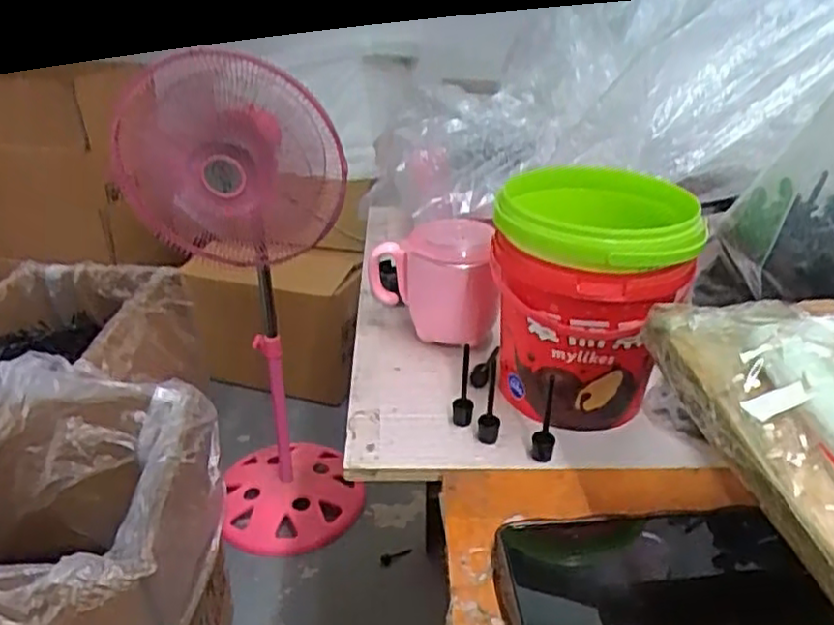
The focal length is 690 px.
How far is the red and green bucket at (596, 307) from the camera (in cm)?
49.5
